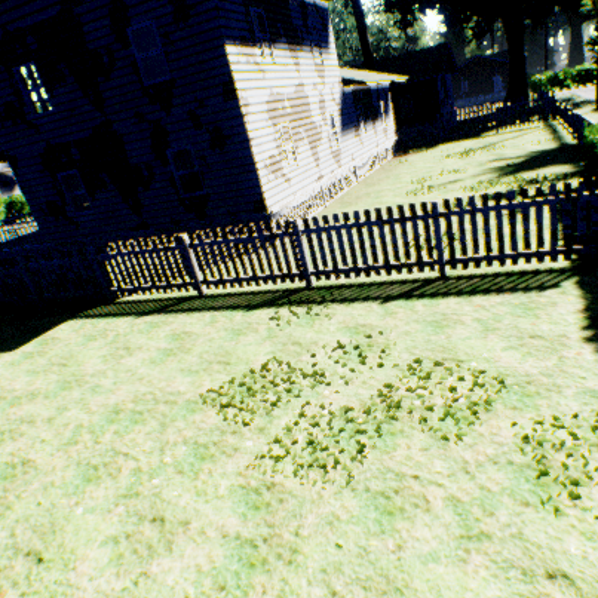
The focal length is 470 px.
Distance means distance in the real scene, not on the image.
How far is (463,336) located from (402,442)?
105 inches

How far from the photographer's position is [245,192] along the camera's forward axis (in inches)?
614

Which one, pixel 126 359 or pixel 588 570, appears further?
pixel 126 359

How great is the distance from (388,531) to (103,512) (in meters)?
3.38

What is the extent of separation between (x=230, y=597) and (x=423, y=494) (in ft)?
6.67

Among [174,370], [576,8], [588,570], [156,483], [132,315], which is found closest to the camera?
[588,570]

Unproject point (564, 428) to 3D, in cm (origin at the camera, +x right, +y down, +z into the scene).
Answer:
(294, 143, 500)

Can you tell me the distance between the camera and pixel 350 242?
10595 millimetres

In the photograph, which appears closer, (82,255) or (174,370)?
(174,370)

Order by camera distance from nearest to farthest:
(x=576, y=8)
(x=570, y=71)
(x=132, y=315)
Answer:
(x=132, y=315) < (x=576, y=8) < (x=570, y=71)

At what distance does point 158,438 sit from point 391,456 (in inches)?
134

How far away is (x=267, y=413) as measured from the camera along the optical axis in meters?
6.70

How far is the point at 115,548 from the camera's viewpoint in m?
5.08

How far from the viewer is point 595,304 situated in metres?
7.33

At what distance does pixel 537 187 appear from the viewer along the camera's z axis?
868 cm

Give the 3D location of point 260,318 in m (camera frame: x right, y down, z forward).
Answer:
(-0.79, 0.43, 10.21)

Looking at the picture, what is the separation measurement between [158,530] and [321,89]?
1914 cm

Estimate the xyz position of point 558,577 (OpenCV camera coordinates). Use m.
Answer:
(2.06, 2.21, 3.54)

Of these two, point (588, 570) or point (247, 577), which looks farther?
point (247, 577)

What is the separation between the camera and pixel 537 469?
458cm

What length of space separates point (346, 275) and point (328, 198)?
10378 mm

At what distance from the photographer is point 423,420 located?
5683mm

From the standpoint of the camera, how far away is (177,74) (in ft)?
48.7
